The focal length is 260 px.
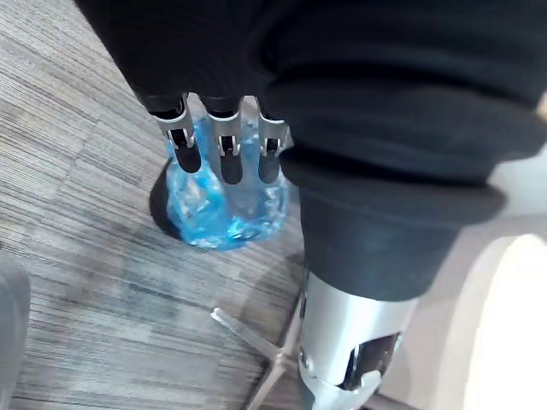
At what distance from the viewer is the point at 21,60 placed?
1.465 feet

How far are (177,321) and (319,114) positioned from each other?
0.617m

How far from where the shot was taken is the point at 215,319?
610 millimetres

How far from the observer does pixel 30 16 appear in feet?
1.505

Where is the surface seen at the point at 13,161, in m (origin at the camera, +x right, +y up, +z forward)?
(-0.451, 0.088, 0.432)

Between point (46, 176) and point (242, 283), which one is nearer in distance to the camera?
point (46, 176)

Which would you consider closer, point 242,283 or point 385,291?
point 385,291

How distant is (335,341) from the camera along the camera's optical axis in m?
0.082

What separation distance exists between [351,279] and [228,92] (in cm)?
6.8

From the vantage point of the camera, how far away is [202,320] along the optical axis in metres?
0.594

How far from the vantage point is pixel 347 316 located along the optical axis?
76mm

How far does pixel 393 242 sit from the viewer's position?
61 mm

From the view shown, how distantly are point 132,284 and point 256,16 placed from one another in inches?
23.04

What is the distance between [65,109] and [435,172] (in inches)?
24.77

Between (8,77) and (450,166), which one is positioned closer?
(450,166)

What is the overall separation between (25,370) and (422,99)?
660mm

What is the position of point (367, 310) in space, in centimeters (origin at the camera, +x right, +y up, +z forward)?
(2.4, -2.7, 7.2)

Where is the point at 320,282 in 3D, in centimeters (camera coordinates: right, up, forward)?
(1.2, -2.1, 7.9)

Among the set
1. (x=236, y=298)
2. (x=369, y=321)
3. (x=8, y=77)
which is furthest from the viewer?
(x=236, y=298)

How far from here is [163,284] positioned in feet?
1.825

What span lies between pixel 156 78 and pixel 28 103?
1.863ft

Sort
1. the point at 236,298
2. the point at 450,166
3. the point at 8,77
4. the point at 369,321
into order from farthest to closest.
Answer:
the point at 236,298 → the point at 8,77 → the point at 369,321 → the point at 450,166

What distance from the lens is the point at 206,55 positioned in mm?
67
